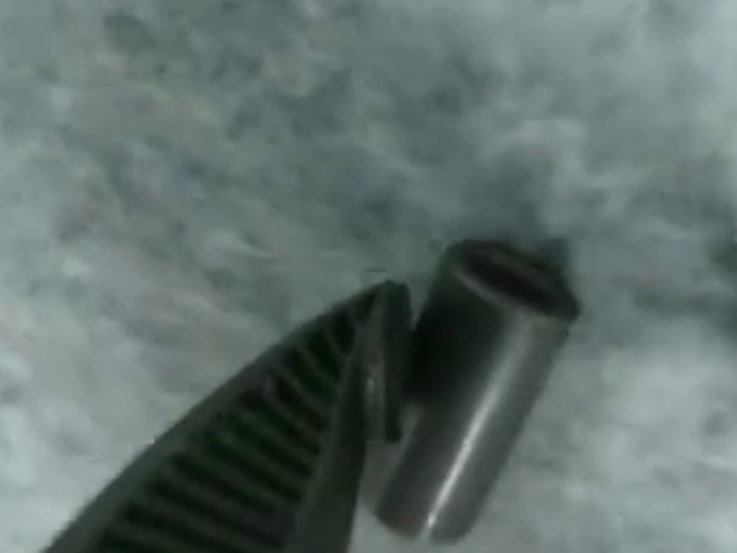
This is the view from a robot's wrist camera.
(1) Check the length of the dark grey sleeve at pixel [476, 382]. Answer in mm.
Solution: roughly 37 mm
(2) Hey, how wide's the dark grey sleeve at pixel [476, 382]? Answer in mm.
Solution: roughly 16 mm
